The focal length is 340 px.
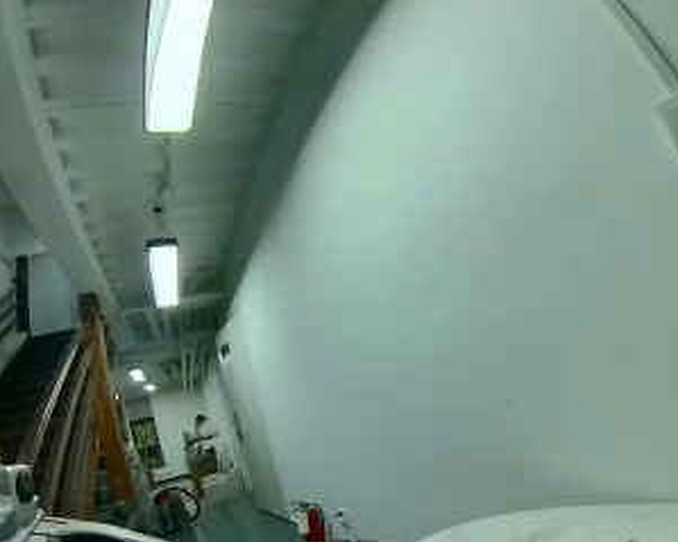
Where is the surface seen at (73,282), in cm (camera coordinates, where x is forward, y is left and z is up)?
(245.2, 211.5, 2.8)

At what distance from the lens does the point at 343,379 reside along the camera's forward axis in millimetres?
1397

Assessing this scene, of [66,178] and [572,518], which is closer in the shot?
[572,518]

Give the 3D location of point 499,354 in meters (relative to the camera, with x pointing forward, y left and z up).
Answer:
(0.719, -0.368, -0.177)

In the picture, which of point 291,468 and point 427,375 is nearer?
point 427,375

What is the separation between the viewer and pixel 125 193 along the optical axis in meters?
2.170

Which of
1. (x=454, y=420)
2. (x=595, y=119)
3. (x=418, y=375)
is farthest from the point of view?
(x=418, y=375)

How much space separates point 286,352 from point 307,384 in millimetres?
304

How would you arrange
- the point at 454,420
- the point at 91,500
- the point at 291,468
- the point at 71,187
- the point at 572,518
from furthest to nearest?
the point at 291,468
the point at 71,187
the point at 91,500
the point at 454,420
the point at 572,518

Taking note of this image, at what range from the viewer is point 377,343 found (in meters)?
1.166

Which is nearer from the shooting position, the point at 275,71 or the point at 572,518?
the point at 572,518

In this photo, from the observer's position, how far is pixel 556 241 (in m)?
0.610

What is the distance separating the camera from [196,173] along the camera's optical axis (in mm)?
2234

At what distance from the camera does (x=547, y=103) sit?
616 mm

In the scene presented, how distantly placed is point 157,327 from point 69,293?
5.912ft

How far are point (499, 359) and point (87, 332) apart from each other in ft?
9.899

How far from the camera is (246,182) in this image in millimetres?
2488

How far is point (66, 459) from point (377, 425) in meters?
1.600

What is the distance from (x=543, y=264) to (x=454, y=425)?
49.0 centimetres

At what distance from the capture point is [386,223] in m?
1.098

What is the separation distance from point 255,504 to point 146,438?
1.802 meters

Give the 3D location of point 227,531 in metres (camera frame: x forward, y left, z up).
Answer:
(2.652, 1.162, -2.482)

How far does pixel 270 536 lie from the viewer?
2355 mm
